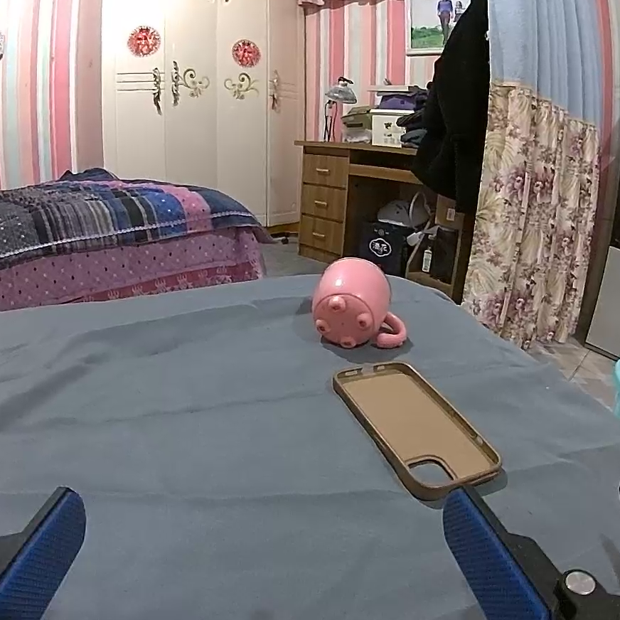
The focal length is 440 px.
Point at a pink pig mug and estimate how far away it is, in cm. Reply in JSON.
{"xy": [354, 293], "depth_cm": 40.4}
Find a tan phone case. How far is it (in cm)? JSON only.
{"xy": [413, 424], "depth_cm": 31.3}
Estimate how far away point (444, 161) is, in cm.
162.5
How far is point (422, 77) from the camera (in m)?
2.148
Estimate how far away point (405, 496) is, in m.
0.253
